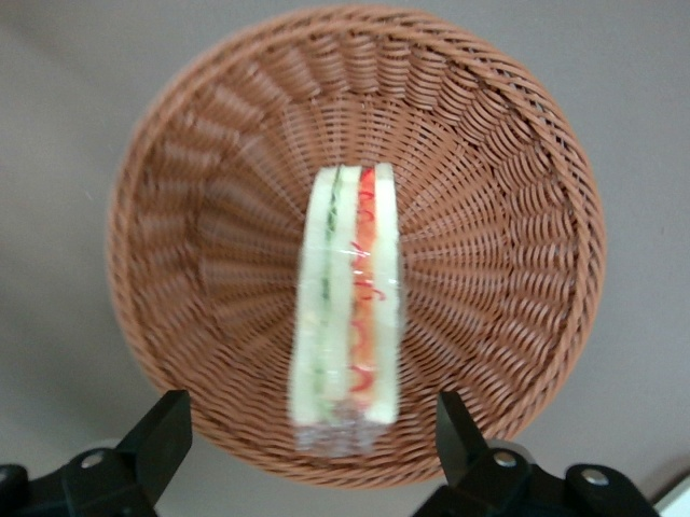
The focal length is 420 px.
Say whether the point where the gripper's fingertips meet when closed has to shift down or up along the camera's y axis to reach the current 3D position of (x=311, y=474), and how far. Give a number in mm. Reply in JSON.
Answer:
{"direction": "down", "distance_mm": 87}

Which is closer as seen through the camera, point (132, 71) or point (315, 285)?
point (315, 285)

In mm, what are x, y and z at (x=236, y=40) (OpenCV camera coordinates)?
(-59, -118, 220)

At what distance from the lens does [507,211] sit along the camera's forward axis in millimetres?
277

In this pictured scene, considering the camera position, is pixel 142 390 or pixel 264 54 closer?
pixel 264 54

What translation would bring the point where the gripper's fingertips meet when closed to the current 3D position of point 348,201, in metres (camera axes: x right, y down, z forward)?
(0.013, -0.088, 0.073)

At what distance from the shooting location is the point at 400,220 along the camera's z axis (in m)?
0.275

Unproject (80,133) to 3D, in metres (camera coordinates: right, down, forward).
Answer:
(-0.187, -0.092, 0.290)

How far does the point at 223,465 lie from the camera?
345 millimetres

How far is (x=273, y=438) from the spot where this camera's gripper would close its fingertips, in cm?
14.8

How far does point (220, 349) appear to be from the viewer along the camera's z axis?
30.3 cm

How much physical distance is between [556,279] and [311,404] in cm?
16.7

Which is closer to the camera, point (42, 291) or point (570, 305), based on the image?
point (570, 305)

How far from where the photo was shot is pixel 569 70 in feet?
0.868

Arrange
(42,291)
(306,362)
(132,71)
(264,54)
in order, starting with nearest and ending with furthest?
(306,362), (264,54), (132,71), (42,291)

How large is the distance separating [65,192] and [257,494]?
282mm

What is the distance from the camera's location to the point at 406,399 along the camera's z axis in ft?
0.998

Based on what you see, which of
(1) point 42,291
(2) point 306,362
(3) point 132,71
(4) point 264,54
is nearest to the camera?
(2) point 306,362

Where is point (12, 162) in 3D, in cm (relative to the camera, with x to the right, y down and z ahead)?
(-23.9, -7.3, 29.6)

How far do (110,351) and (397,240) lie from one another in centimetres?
25.0

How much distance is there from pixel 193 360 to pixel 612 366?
30.4cm

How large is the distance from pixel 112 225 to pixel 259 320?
11.2 cm

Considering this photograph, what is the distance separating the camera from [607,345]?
305 mm

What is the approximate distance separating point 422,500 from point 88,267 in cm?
32.2

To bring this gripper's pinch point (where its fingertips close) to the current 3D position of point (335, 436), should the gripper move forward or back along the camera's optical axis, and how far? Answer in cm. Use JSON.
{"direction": "forward", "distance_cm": 2.6}

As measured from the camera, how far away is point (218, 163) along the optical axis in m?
0.275

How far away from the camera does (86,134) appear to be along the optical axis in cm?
28.9
